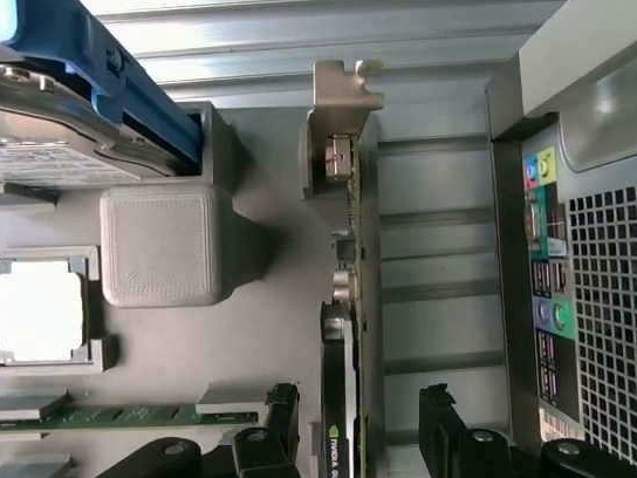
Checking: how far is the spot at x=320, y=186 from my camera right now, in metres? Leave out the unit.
0.238

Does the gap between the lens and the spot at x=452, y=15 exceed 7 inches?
Yes.

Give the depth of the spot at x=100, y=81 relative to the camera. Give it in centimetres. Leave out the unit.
11.5

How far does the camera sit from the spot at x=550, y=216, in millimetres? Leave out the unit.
209

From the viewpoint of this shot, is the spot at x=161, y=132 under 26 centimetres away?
Yes.

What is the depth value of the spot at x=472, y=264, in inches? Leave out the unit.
9.8

